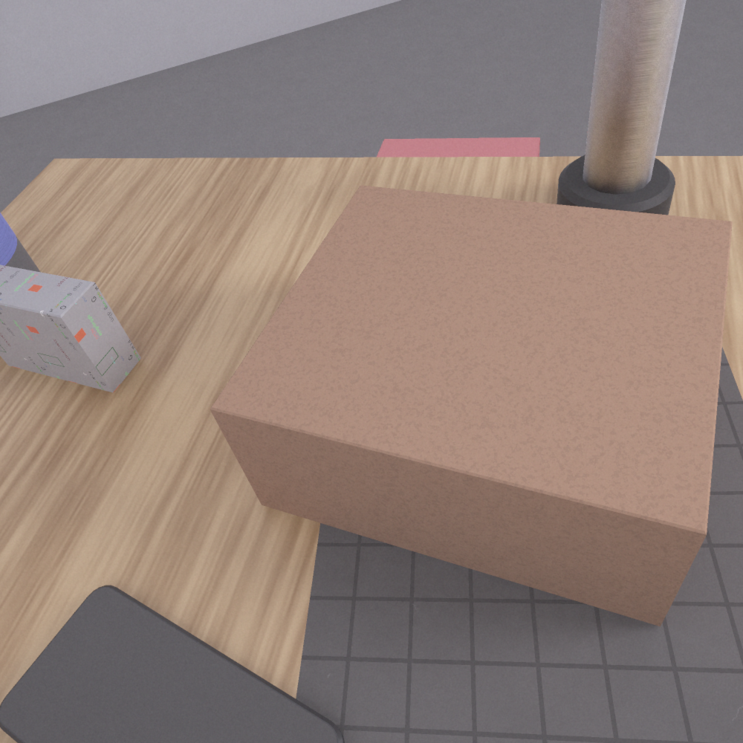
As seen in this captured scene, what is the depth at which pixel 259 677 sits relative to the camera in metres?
0.274

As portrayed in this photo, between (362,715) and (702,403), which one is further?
(362,715)

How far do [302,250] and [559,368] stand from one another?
0.267m

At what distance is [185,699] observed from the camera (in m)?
0.271

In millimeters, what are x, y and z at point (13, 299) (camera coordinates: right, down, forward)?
(-209, -42, 377)

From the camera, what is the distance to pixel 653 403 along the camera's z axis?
0.802ft

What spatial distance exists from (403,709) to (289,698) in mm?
47

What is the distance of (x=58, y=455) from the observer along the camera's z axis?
38.2 cm

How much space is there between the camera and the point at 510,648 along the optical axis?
273mm

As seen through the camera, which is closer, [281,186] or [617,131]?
[617,131]

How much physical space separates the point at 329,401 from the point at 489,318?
0.264ft

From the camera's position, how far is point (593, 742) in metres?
0.246

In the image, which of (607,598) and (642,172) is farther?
(642,172)

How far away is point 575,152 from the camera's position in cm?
187.4

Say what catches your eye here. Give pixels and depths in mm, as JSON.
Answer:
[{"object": "box", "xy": [62, 330], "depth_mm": 370}]

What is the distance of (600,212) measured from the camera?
32.4 cm

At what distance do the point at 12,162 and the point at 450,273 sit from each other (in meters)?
2.568

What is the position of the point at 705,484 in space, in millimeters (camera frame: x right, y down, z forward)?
(113, 38, 220)
